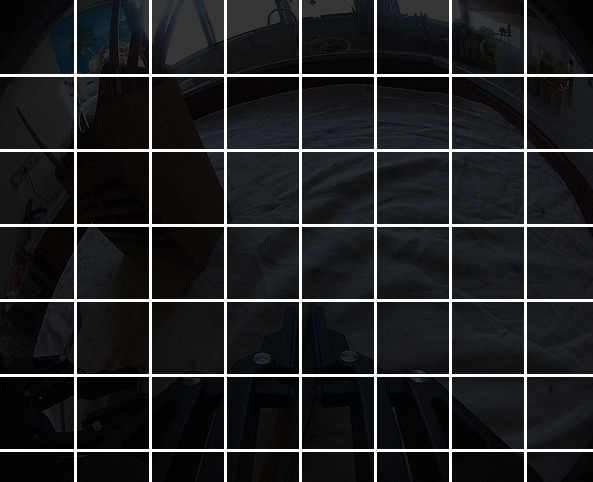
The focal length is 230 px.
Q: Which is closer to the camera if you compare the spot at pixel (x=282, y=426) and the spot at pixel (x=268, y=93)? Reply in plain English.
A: Depth-wise, of the spot at pixel (x=282, y=426) and the spot at pixel (x=268, y=93), the nearer is the spot at pixel (x=282, y=426).
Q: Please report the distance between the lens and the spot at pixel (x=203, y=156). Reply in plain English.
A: The distance from the camera to the spot at pixel (x=203, y=156) is 14.8 cm.
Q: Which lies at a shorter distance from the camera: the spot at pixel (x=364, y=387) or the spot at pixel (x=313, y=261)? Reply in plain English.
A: Weighing the spot at pixel (x=364, y=387) against the spot at pixel (x=313, y=261) for camera distance, the nearer is the spot at pixel (x=364, y=387).
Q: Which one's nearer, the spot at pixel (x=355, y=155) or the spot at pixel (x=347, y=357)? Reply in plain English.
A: For the spot at pixel (x=355, y=155) versus the spot at pixel (x=347, y=357), closer to the camera is the spot at pixel (x=347, y=357).
